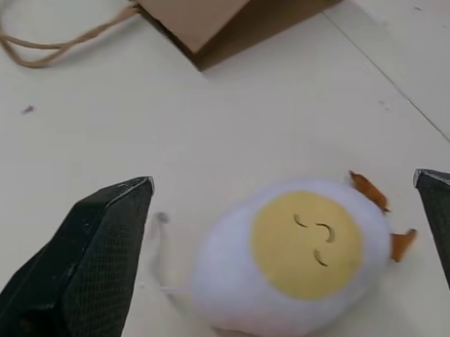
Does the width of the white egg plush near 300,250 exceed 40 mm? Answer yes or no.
Yes.
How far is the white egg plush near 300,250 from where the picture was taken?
Around 6.1 in.
